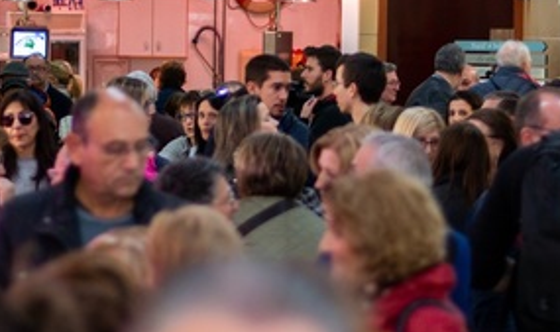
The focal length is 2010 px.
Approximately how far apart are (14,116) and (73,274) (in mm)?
5961

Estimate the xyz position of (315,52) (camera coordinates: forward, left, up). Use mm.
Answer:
(14322, -251, 810)

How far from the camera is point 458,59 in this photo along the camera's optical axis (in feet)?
43.3

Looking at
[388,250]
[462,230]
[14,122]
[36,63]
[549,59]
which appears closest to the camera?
[388,250]

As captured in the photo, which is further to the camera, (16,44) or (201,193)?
(16,44)

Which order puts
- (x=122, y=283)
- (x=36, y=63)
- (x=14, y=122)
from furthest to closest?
(x=36, y=63)
(x=14, y=122)
(x=122, y=283)

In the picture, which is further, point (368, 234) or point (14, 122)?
point (14, 122)

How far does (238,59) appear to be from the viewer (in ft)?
81.1

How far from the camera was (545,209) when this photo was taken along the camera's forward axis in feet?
19.1

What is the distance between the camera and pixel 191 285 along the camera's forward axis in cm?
182

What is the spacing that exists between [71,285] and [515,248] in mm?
3300

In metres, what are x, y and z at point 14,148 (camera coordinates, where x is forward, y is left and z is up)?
(9.02, 1.20, 0.08)

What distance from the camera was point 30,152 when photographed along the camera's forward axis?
9271mm

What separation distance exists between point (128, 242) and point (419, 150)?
2.10 metres

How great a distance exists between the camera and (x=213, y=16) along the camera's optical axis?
82.0ft

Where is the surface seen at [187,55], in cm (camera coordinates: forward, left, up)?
(2506, 115, 137)

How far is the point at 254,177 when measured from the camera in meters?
6.29

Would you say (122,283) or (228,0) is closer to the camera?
(122,283)

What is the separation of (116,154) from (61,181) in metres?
0.22

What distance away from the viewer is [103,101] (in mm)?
5748

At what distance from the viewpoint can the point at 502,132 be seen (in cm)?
849

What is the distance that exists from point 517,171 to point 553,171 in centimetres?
23

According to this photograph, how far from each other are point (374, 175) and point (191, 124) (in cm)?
795
